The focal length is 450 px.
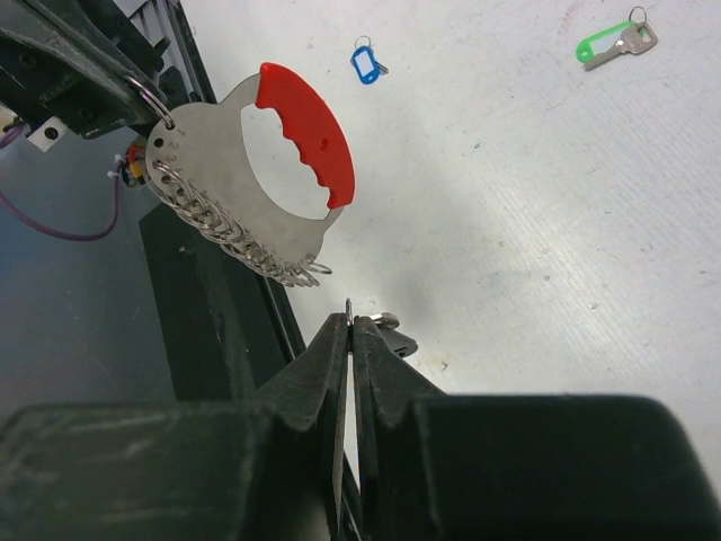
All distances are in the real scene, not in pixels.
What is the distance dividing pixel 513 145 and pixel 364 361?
324 mm

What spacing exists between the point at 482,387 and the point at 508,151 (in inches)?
7.63

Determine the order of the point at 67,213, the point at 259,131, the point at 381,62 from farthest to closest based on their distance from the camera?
the point at 67,213 → the point at 259,131 → the point at 381,62

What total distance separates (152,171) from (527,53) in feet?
1.14

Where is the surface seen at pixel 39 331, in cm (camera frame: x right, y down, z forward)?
(-43.0, 8.5, 59.3)

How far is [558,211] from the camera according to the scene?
0.34 m

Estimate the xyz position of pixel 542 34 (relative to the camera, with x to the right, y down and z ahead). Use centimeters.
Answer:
(16.3, -20.7, 38.8)

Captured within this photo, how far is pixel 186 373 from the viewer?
0.46 m

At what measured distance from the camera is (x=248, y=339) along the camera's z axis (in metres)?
0.43

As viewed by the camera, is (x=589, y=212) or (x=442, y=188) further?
(x=442, y=188)

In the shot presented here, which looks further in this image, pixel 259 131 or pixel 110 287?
pixel 110 287

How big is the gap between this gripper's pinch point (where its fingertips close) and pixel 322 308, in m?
0.26

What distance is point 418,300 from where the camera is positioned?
1.211 ft

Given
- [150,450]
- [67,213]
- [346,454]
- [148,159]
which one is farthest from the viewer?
[67,213]

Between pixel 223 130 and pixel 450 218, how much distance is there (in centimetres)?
23.2

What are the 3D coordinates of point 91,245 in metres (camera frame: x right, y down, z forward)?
(-0.361, -0.032, 0.596)

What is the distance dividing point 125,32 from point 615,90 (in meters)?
0.34

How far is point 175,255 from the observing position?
0.51 m

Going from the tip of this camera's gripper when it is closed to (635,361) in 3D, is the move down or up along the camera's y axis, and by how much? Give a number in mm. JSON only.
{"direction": "down", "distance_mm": 42}

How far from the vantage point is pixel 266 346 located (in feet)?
1.39

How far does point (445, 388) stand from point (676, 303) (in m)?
0.17

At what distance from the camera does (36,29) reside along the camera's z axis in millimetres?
171

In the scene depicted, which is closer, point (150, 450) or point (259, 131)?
point (150, 450)

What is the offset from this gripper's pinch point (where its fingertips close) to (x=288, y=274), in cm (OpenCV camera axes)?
(-3.6, -1.6, 9.8)

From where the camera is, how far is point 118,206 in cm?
59.3

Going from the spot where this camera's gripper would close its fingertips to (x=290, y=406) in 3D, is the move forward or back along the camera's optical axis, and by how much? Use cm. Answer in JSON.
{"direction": "back", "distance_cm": 7.4}

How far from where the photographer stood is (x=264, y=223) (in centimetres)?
22.1
